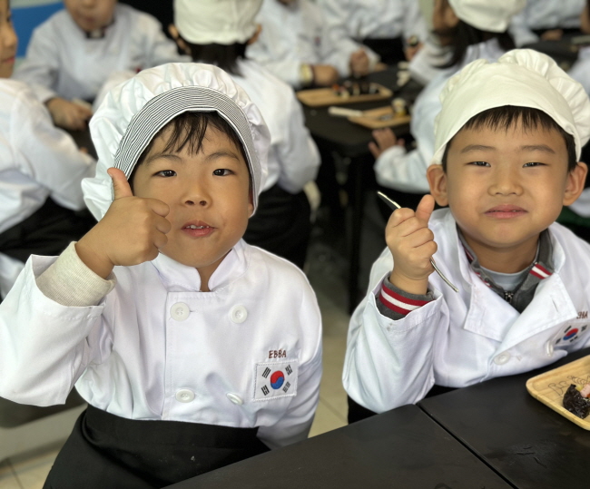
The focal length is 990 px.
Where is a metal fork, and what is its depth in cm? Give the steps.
Location: (432, 261)
Opposite edges: (381, 191), (455, 291)
Size in pixels = √((455 − 381)² + (291 − 191)²) = 124 px
True size ≈ 14.5 cm
Distance from the camera = focal length × true size ÷ size in pixels = 990 × 14.5 ÷ 124 = 115.8 cm
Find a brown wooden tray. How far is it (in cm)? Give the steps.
Location: (338, 100)
Opposite edges: (298, 98), (392, 94)
Size in pixels = √((392 − 298)² + (98 − 94)²) = 94 px
True size ≈ 21.7 cm
Distance from the camera = focal length × true size ÷ size in pixels = 990 × 21.7 ÷ 94 = 228.5 cm
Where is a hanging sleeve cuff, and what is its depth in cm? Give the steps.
Location: (73, 281)
Opposite edges: (42, 273), (112, 289)
Size in pixels = √((112 − 42)² + (289 − 273)²) = 72 px
True size ≈ 7.3 cm
Distance from the camera = focal length × true size ÷ size in pixels = 990 × 7.3 ÷ 72 = 100.4 cm
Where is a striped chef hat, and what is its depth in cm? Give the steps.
Location: (158, 110)
Opposite edges: (93, 141), (250, 101)
Size in pixels = √((250 − 93)² + (141 − 101)²) = 162 px
True size ≈ 19.2 cm
Distance from the camera = focal length × true size ÷ size in pixels = 990 × 19.2 ÷ 162 = 117.3 cm
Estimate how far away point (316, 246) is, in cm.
261.4
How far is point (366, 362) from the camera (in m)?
1.175
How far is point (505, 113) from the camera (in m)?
1.219
